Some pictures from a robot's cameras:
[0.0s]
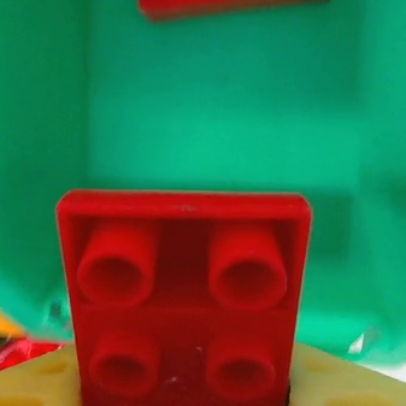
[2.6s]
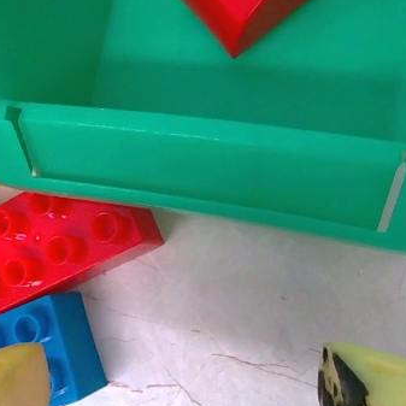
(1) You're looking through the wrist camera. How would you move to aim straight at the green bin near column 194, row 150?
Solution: Right 0.003 metres, then up 0.032 metres
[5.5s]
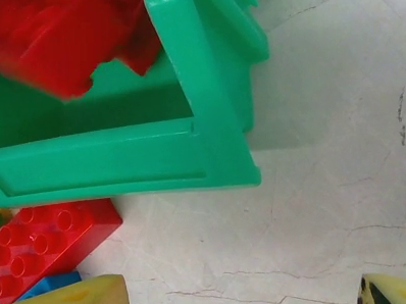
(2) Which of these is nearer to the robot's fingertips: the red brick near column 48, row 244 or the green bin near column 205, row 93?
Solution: The green bin
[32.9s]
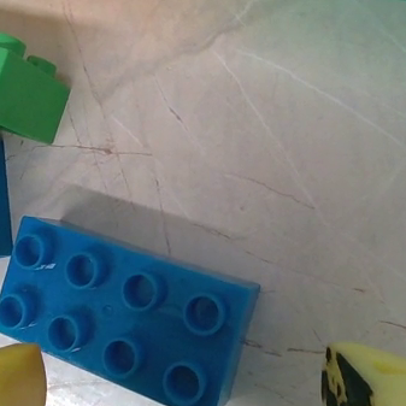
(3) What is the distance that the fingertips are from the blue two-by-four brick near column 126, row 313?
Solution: About 0.025 metres
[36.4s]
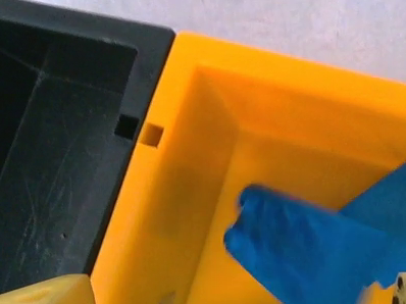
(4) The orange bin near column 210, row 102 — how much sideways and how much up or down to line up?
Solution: Left 0.011 metres, then up 0.022 metres
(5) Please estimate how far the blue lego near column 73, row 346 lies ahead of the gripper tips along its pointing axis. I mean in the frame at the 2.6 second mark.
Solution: About 0.040 metres
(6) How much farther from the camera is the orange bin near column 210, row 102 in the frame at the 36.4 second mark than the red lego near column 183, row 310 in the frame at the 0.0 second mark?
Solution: 0.081 metres
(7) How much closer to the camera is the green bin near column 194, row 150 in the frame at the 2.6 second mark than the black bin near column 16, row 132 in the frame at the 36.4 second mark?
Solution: 0.111 metres
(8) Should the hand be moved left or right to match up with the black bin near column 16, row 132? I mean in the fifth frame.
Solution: Left
